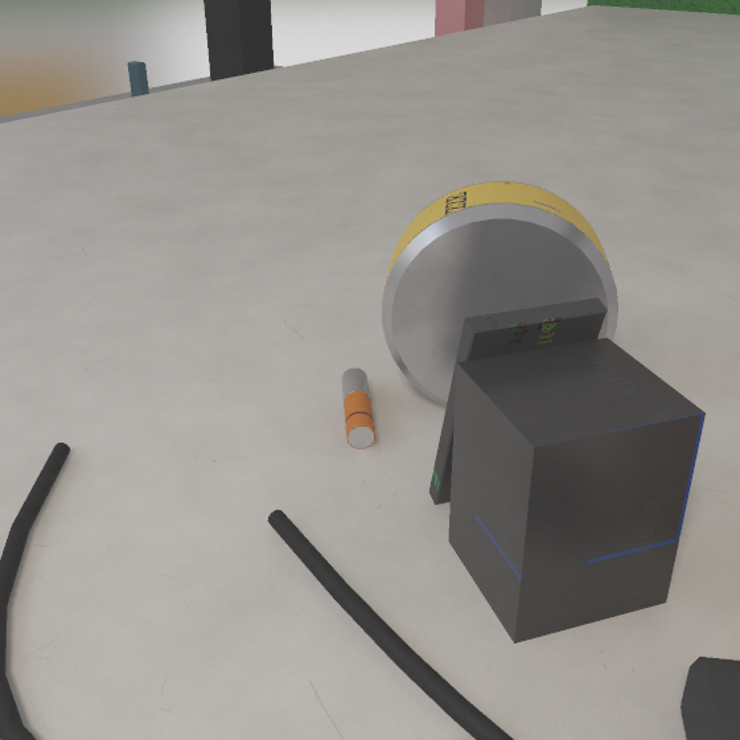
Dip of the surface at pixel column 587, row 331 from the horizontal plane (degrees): 74
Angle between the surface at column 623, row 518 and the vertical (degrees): 0
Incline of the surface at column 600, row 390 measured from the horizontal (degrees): 0
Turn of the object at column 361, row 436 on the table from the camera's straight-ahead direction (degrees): 4
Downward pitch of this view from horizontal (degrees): 28
